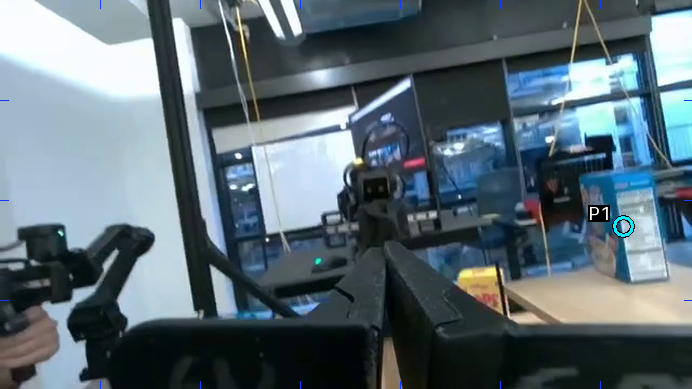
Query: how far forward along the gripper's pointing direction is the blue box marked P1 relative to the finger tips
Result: 25.0 cm
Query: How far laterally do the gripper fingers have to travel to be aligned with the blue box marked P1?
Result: right: 28.6 cm
